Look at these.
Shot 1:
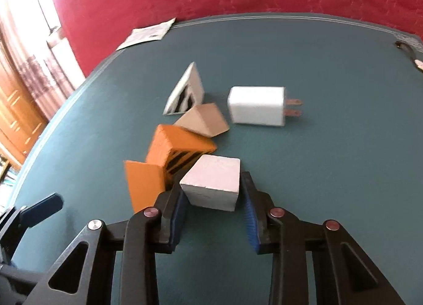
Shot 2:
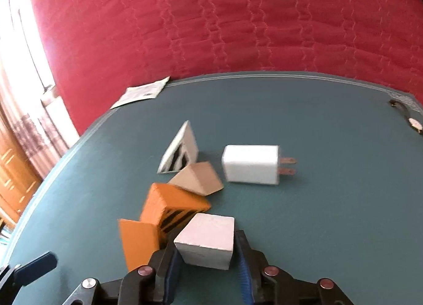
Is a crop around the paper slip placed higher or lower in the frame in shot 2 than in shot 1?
lower
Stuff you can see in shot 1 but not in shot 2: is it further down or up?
down
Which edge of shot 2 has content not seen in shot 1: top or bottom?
top
